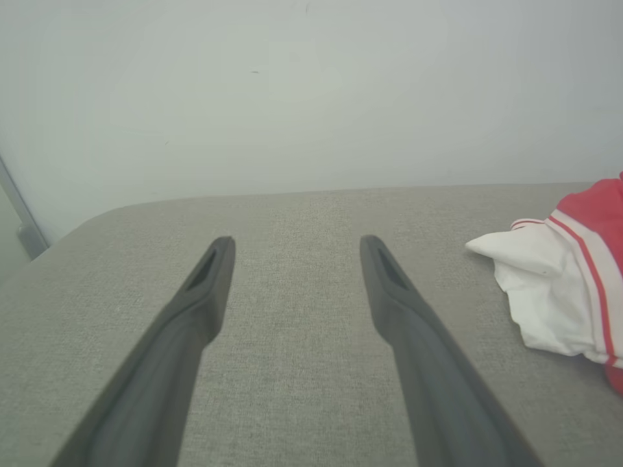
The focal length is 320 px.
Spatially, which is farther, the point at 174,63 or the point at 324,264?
the point at 174,63

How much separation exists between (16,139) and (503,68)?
1.007 metres

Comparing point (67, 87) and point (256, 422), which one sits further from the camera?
point (67, 87)

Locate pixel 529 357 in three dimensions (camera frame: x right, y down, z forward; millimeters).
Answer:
(151, 86, 217)

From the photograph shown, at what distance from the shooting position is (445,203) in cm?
40.7

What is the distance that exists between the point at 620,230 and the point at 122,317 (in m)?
0.394

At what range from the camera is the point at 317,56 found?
55.5 centimetres

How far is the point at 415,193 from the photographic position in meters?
0.444

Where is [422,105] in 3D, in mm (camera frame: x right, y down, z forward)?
(211, -244, 592)

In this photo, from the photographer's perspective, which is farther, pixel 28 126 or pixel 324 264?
pixel 28 126

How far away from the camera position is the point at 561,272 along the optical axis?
22.4cm

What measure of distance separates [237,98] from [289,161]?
158 mm

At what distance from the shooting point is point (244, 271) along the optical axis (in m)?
0.316

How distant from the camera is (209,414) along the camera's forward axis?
204 millimetres

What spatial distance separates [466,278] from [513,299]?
0.142 ft

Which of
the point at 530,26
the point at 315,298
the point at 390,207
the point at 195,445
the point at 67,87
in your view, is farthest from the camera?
the point at 67,87

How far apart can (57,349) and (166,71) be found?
1.701 feet

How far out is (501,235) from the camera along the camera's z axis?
285 mm

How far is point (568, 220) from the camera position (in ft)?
0.872

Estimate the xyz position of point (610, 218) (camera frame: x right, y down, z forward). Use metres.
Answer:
(0.223, -0.011, 0.229)

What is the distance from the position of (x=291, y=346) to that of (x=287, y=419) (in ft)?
0.171

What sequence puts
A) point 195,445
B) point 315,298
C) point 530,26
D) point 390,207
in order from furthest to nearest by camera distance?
point 530,26 → point 390,207 → point 315,298 → point 195,445

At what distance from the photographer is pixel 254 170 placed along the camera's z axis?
2.219 feet
